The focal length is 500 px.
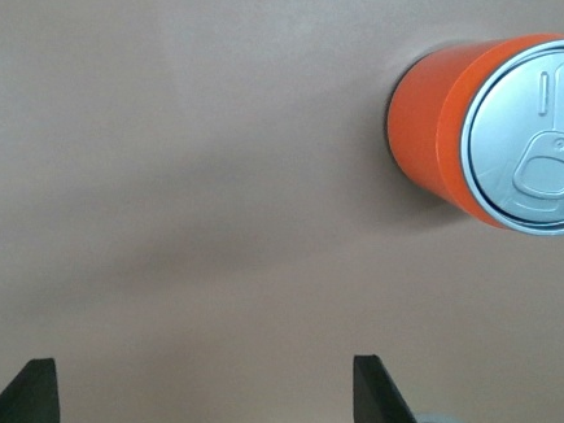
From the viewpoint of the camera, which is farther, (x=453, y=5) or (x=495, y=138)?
(x=453, y=5)

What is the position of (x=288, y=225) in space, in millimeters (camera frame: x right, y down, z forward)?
(7, 17, 654)

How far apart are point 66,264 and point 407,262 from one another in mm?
450

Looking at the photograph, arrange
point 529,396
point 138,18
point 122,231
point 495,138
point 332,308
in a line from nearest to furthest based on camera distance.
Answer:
point 495,138, point 138,18, point 122,231, point 332,308, point 529,396

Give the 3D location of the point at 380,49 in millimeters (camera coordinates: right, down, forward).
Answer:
(117, -194, 601)

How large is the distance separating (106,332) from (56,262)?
0.390ft

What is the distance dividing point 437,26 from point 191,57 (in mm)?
295

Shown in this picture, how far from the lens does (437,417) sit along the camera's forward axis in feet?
2.434

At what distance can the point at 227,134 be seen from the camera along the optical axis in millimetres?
617

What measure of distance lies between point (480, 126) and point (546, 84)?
0.061 meters

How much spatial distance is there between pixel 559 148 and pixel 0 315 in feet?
2.254

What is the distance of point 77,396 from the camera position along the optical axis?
0.704 meters

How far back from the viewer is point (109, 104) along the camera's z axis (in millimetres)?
598

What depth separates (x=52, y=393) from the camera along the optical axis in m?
0.148

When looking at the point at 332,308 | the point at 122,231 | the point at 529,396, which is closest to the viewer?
the point at 122,231

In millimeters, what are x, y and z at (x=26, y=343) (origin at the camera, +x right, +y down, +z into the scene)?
(-355, 183, 678)

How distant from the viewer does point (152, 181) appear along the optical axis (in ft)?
2.056

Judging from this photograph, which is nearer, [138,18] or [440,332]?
[138,18]

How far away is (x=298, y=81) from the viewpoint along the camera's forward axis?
1.984ft

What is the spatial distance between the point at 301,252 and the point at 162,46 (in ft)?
1.027

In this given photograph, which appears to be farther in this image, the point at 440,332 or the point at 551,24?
the point at 440,332

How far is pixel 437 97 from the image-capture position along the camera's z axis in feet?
1.568

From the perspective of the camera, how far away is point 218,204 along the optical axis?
641 millimetres
